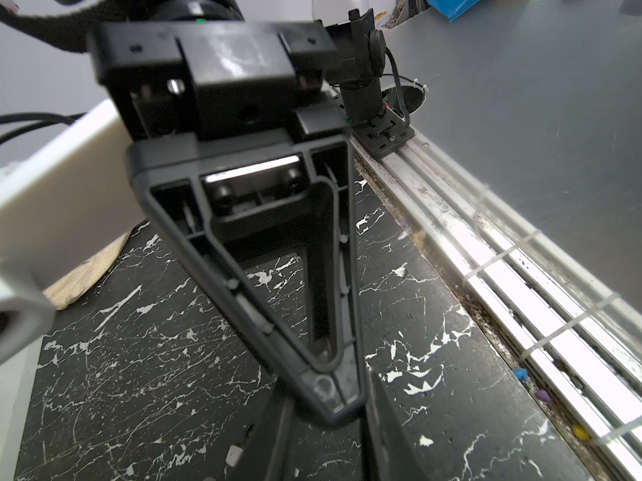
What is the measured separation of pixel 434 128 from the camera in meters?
0.389

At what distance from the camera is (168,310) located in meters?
0.371

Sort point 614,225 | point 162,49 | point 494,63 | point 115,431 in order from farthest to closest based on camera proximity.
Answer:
point 494,63
point 115,431
point 614,225
point 162,49

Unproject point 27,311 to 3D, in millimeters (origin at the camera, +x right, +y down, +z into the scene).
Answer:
(-88, 20, 85)

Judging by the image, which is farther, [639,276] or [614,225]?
[614,225]

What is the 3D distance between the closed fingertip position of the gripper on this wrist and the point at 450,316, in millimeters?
198

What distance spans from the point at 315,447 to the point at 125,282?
36.9 cm

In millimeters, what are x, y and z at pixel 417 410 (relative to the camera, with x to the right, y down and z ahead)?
(81, 132, 225)

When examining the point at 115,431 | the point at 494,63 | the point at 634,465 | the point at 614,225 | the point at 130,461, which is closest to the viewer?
the point at 634,465

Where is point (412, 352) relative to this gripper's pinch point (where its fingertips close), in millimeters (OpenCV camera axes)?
(81, 49, 152)

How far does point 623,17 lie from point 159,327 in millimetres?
788

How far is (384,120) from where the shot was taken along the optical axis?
1.376 ft

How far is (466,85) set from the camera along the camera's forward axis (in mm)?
414

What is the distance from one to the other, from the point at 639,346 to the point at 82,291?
654 mm

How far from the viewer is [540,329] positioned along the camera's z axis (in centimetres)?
22.5

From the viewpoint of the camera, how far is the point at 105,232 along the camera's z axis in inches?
4.23

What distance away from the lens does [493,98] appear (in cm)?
38.2

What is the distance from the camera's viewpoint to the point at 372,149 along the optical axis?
0.400 meters

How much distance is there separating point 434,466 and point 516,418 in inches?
2.79

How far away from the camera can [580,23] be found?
405 mm

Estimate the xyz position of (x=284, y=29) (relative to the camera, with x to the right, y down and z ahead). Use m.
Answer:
(-0.012, -0.065, 0.087)

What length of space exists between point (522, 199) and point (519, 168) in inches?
1.75

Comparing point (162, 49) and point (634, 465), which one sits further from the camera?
point (634, 465)

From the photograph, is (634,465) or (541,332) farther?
(541,332)

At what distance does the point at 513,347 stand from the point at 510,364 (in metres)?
0.017

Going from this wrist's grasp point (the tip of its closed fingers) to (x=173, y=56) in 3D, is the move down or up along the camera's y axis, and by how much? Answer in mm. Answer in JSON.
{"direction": "up", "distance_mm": 92}

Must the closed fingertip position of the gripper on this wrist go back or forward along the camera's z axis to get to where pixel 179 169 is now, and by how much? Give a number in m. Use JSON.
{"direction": "back", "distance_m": 0.024}
